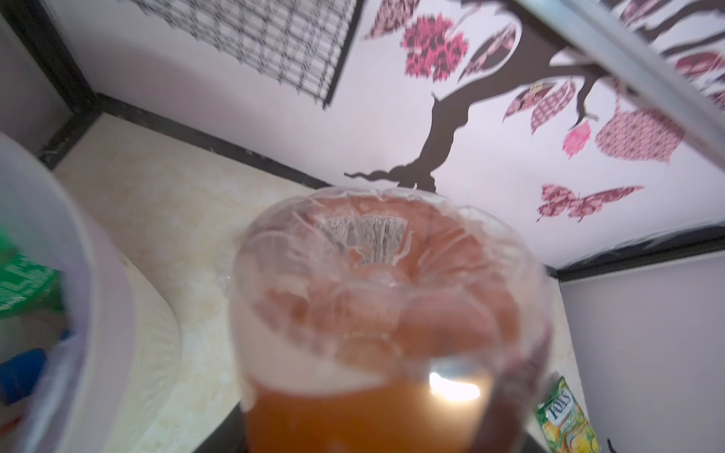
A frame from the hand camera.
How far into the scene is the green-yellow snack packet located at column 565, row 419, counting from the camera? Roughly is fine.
528 millimeters
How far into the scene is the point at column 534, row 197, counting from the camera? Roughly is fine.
554 millimeters
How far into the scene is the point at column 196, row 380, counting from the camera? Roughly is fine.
340 millimeters
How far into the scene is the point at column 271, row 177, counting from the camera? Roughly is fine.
496 millimeters
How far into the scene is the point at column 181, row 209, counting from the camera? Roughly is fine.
411 millimeters
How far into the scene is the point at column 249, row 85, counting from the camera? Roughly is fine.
397 millimeters
